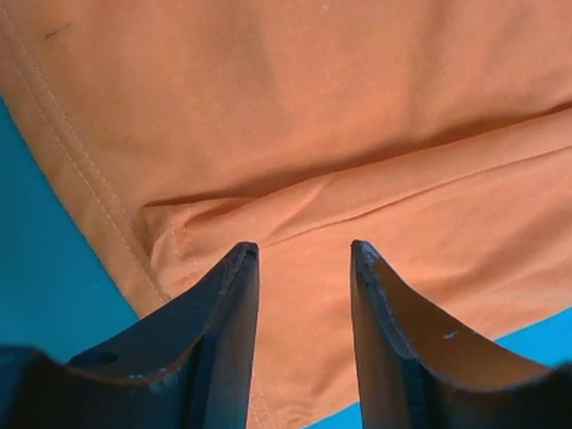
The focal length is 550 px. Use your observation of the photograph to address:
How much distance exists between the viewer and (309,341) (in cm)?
24.8

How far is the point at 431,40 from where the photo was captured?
195 millimetres

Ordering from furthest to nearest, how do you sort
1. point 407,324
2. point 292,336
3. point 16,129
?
point 292,336, point 16,129, point 407,324

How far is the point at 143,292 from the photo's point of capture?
220 millimetres

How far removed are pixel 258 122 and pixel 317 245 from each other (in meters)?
0.06

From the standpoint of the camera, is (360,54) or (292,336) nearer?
(360,54)

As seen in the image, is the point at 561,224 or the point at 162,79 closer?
the point at 162,79

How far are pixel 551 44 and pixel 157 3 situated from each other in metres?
0.15

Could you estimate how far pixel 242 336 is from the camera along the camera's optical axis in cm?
11.0

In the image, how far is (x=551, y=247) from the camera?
0.821ft

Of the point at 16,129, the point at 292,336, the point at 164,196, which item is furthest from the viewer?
the point at 292,336

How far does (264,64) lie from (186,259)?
76 millimetres

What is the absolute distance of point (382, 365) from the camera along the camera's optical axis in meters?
0.08

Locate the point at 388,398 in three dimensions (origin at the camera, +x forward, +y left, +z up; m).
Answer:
(0.076, -0.014, -0.025)

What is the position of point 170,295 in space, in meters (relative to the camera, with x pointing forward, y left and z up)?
(0.213, 0.044, -0.031)

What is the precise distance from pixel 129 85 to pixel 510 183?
0.507 feet

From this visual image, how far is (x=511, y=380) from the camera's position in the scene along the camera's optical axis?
0.07 m

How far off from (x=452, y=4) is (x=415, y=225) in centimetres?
8.7

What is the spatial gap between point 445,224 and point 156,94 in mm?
127

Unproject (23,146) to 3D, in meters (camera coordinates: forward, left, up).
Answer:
(0.184, 0.087, 0.023)

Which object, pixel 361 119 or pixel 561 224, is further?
pixel 561 224

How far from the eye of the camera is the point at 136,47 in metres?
0.17

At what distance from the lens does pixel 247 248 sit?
0.14 meters
